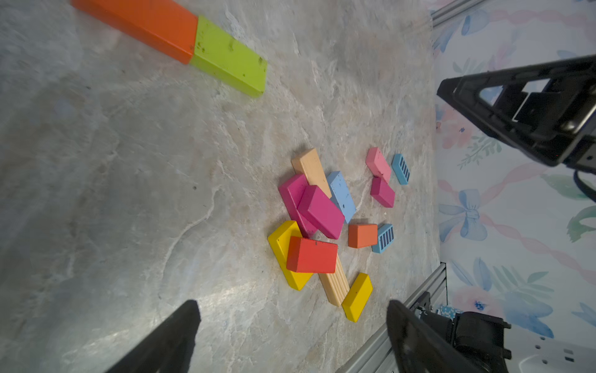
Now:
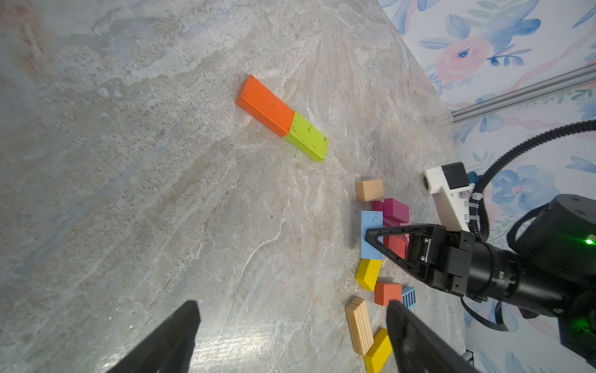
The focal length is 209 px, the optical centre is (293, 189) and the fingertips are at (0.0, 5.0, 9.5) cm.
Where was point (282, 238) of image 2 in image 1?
[219, 212]
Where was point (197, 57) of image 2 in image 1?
out of view
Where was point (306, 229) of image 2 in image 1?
[253, 192]
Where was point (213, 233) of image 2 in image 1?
[90, 234]
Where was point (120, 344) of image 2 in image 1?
out of view
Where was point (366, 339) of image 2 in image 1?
[341, 290]
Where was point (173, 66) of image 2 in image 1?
out of view
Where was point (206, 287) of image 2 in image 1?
[103, 309]
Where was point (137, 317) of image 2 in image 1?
out of view
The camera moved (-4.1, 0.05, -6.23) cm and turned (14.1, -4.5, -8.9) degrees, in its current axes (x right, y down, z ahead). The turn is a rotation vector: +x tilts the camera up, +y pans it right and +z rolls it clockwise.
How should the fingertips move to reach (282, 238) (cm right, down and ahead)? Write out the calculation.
Same point in image 1: (219, 212)
Lens distortion: small
Without the rotation = (219, 212) rotated by (-14.1, 4.5, 8.9) degrees = (227, 254)
Shift in x = 227 − 282 = -55 px
Pixels from centre = 227 − 293 = -66 px
Depth = (focal length × move right − pixels from centre × move ahead) ÷ shift = (209 × (-4.1) − (-66) × (-6.23)) ÷ (-55) = (-856.9 − 411.18) ÷ (-55) = -1268.08 ÷ (-55) = 23.1 cm
Right of the camera ≈ -1.2 cm
Down from the camera ≈ 5.0 cm
From the fingertips = (right, down, depth) − fingertips = (-1.2, 5.0, 23.1) − (0.0, 5.0, 9.5) = (-1.2, 0.0, 13.6) cm
Between the fingers? no
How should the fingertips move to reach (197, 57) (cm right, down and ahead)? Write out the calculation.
Same point in image 1: out of view, so can't triangulate
Depth by eye ≈ 19.1 cm
Right of the camera ≈ -8.8 cm
Down from the camera ≈ -11.4 cm
From the fingertips = (right, down, depth) − fingertips = (-8.8, -11.4, 19.1) − (0.0, 5.0, 9.5) = (-8.8, -16.4, 9.6) cm
Between the fingers? no
